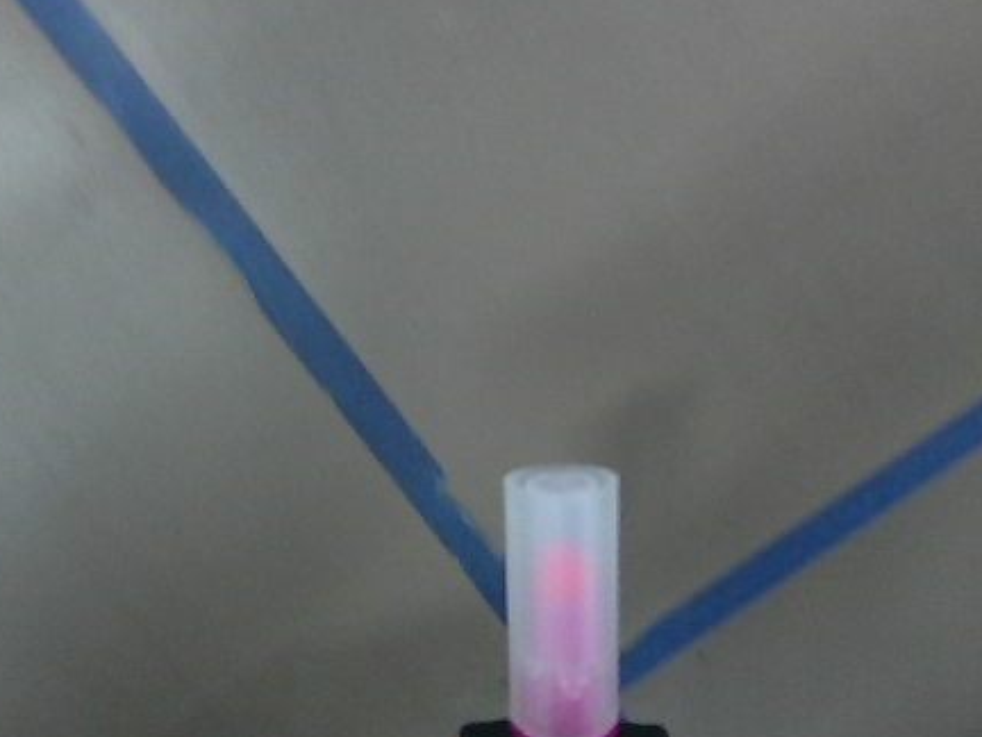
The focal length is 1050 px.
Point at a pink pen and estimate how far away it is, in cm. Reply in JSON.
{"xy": [558, 508], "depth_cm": 14.6}
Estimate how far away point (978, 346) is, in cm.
23.9
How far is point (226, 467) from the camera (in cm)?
22.9
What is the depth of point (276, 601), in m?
0.235
